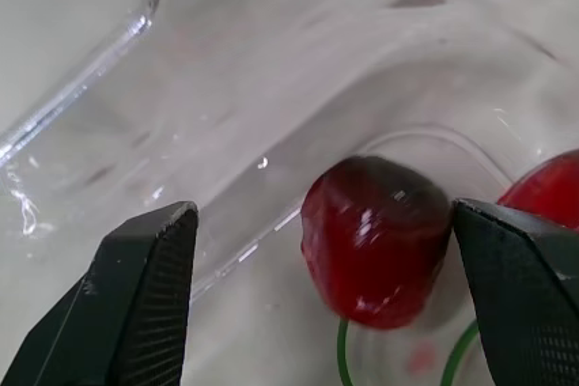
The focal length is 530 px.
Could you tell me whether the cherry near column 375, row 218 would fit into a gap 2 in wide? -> Yes
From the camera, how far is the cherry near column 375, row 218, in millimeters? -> 100 mm, roughly.
